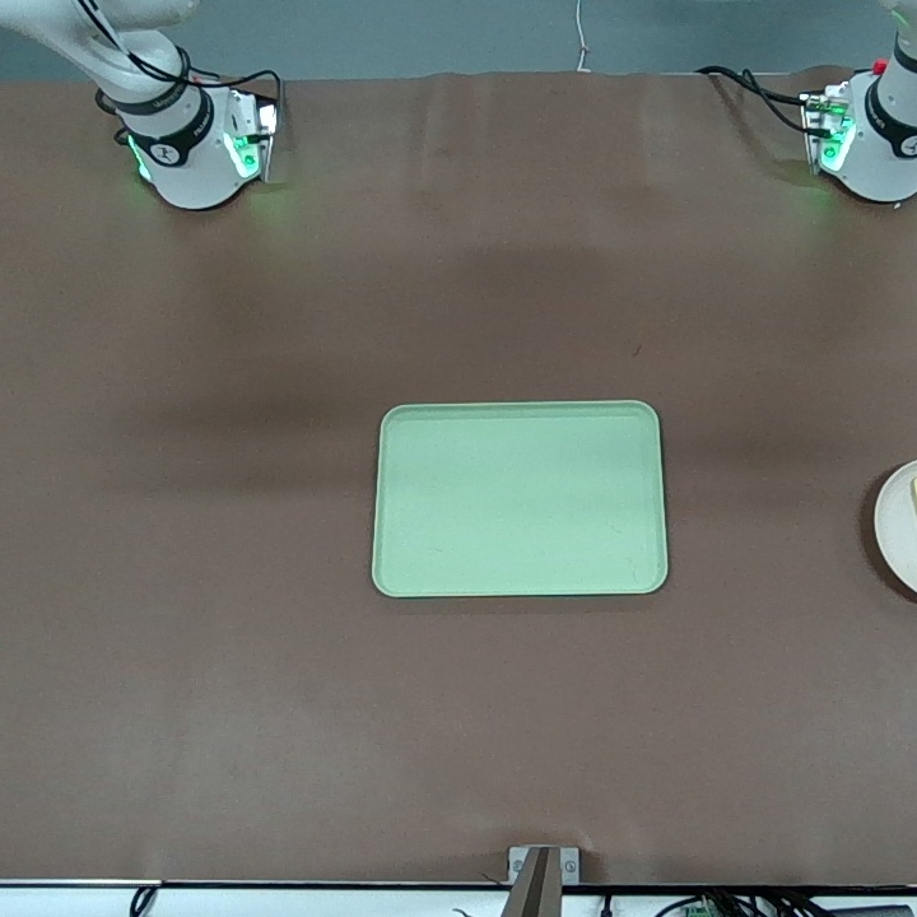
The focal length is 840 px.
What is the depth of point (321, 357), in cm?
121.1
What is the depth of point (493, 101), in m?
1.361
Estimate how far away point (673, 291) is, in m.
1.238
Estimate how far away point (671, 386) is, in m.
1.187
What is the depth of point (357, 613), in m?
1.079
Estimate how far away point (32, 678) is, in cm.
105.5
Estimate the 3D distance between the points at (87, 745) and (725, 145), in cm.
123.8
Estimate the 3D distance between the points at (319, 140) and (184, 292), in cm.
33.1
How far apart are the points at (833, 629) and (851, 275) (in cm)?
52.8
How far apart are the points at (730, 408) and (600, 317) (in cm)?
23.0
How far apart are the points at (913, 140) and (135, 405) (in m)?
1.156
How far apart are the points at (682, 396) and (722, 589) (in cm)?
27.6
